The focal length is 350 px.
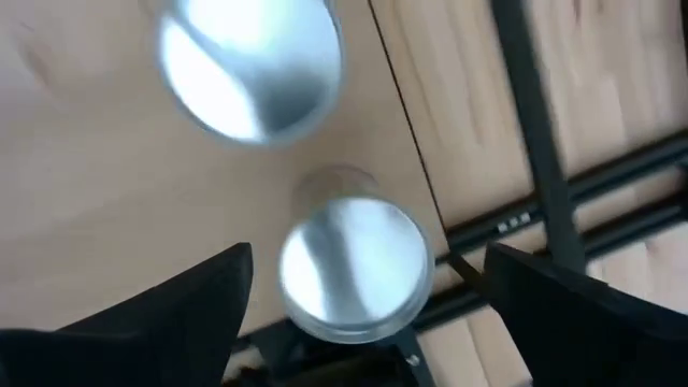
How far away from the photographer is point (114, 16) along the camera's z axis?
24.6 centimetres

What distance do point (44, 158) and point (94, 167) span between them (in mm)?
29

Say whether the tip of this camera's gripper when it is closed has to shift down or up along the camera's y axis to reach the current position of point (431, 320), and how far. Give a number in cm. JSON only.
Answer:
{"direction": "down", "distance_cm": 9.1}

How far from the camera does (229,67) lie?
0.427 ft

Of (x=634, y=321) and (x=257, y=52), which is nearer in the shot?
(x=634, y=321)

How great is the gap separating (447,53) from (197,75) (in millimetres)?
216

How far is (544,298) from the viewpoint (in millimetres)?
81

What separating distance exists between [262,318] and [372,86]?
0.604 ft

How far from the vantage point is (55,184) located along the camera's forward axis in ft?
0.726

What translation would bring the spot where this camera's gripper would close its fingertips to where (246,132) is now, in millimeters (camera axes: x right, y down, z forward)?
(-48, -43, 28)

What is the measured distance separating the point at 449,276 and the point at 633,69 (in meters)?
0.243

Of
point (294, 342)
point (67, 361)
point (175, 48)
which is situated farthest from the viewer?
point (294, 342)

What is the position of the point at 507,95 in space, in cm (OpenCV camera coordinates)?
(14.0, -8.5, 29.3)

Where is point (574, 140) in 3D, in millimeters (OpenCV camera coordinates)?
(207, -50, 308)

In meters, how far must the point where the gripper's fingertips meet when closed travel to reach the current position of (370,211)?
0.043

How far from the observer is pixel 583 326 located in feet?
0.230

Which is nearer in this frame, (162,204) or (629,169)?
(162,204)

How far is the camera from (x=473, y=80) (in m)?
0.286

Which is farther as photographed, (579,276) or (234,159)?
(234,159)

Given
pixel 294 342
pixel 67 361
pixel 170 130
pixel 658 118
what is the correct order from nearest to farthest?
pixel 67 361 → pixel 170 130 → pixel 294 342 → pixel 658 118

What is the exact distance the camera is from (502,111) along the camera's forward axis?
0.967 feet

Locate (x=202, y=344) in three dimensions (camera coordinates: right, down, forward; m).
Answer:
(-0.030, 0.032, 0.074)

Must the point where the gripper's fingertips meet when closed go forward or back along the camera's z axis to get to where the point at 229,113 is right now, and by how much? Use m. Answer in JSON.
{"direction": "forward", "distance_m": 0.026}

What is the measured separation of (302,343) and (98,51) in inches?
10.52

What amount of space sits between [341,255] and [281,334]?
162mm

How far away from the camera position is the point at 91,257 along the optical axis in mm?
233

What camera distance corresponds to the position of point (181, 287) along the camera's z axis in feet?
0.238
